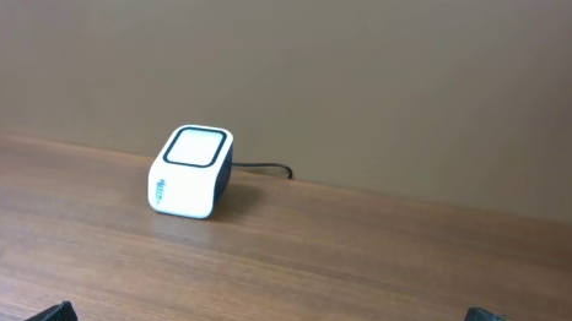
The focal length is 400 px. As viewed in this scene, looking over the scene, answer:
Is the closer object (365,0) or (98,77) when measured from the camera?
(365,0)

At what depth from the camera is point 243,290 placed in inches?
15.23

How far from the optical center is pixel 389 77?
56.8 centimetres

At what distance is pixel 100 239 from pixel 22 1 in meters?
0.455

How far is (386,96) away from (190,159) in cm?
28.8

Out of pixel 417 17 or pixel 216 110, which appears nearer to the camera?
pixel 417 17

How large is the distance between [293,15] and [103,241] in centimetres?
38.7

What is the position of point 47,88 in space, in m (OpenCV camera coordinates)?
(-0.423, -0.127, 0.690)

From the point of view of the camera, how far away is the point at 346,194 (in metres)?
0.614

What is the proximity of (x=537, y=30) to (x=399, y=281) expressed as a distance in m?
0.357

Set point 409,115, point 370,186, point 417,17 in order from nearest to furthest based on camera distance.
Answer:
point 417,17, point 409,115, point 370,186

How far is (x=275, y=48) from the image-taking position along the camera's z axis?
585mm

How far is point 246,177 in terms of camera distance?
64.2cm

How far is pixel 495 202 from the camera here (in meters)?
0.601

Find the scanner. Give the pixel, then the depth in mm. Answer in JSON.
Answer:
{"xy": [192, 172], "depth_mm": 496}

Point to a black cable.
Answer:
[264,164]

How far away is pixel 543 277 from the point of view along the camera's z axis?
0.454 meters

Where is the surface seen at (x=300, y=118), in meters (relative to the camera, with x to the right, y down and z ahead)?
(0.021, -0.064, 0.615)

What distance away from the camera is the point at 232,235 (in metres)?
0.479
